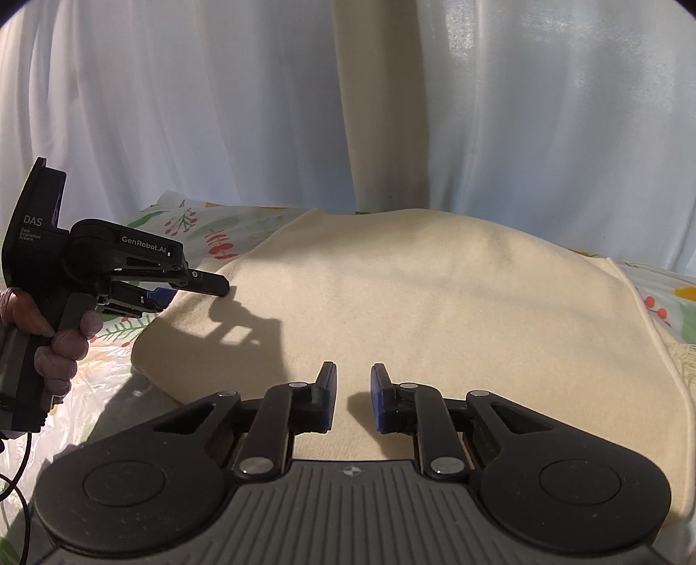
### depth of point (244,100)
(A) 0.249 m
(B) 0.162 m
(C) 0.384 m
(C) 0.384 m

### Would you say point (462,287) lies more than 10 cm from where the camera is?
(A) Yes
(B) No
(A) Yes

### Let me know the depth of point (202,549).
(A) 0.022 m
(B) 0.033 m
(B) 0.033 m

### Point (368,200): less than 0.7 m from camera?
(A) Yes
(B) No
(A) Yes

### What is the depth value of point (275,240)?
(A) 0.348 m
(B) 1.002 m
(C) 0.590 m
(A) 0.348 m

